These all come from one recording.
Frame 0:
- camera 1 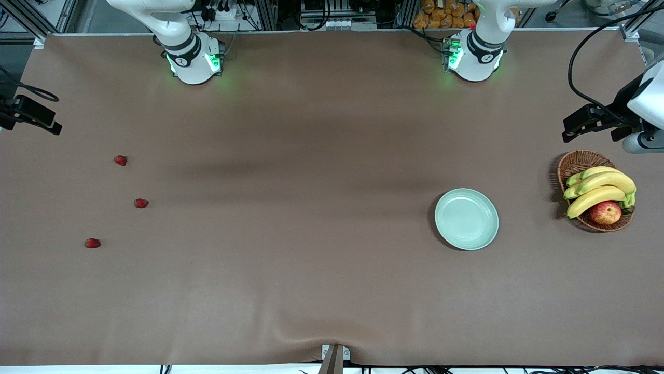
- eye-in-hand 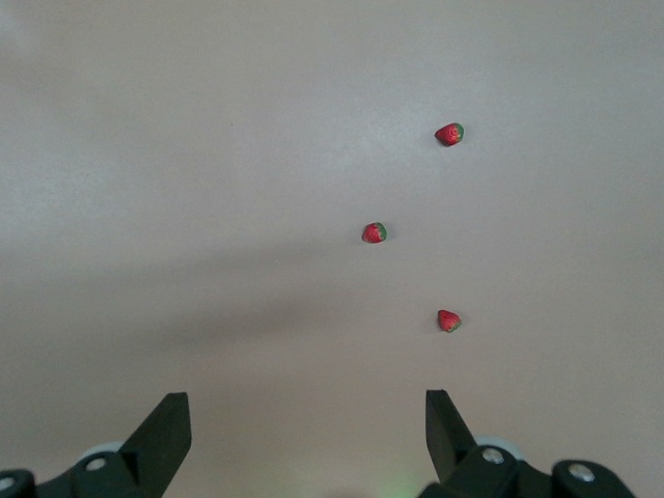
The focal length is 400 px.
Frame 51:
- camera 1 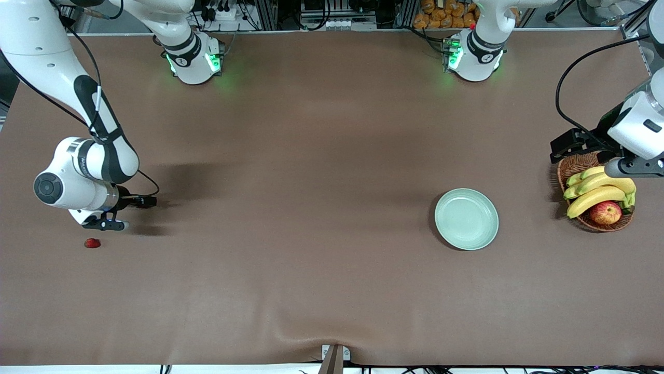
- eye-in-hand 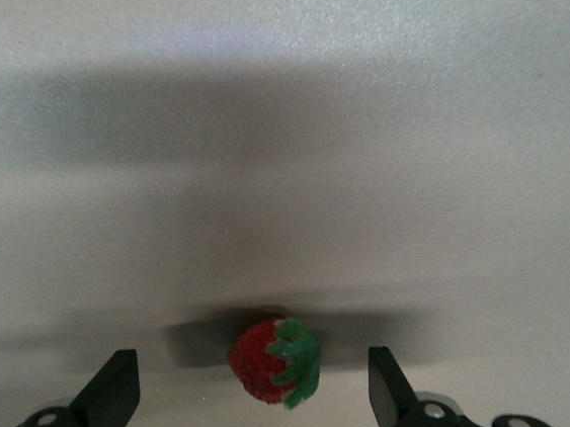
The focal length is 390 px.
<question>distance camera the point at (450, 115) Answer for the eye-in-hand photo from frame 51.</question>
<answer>~12.8 cm</answer>
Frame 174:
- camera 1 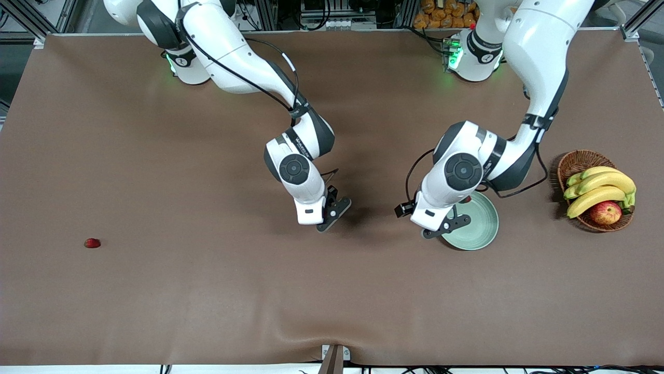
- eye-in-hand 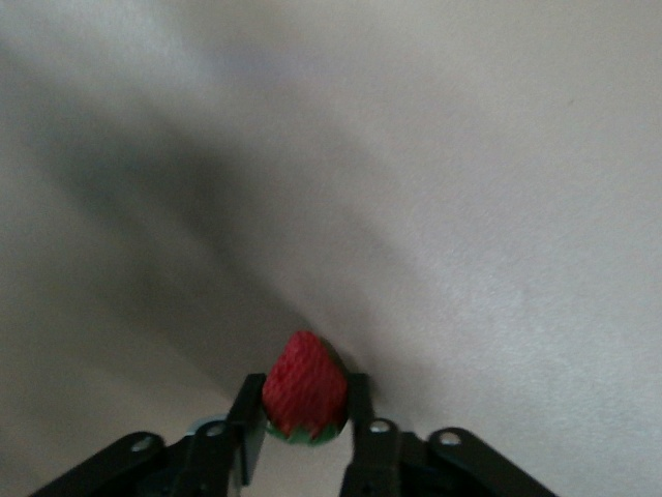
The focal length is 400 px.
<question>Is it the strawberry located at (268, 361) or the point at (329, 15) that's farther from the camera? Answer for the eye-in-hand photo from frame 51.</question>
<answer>The strawberry located at (268, 361)</answer>
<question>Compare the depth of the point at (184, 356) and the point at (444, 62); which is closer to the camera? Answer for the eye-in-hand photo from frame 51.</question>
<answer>The point at (444, 62)</answer>
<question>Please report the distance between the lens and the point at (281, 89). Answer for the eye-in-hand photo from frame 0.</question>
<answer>~59.4 cm</answer>
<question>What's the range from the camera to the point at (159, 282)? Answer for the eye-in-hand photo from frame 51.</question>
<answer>~14.8 cm</answer>
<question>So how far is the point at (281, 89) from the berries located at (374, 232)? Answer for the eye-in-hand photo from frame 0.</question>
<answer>~25.4 cm</answer>
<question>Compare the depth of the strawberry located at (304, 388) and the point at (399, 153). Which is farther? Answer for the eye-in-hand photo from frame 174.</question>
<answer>The point at (399, 153)</answer>
